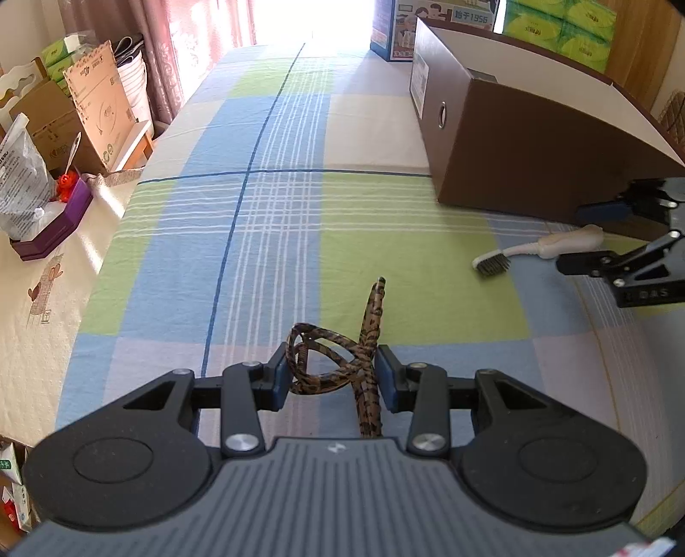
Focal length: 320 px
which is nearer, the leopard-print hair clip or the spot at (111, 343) It looks like the leopard-print hair clip is nearer.
